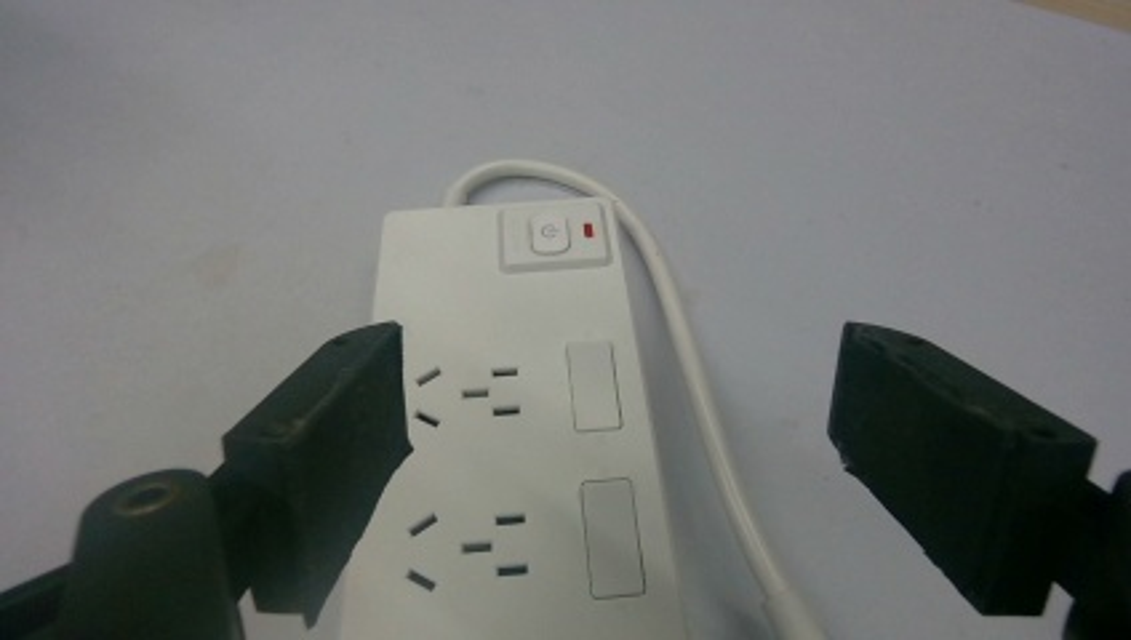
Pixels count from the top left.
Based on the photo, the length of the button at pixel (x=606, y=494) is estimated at 1 in.
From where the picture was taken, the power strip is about 6 in away.
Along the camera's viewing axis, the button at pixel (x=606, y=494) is 6 in out.
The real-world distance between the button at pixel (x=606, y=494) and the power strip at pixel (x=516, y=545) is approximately 1 in.
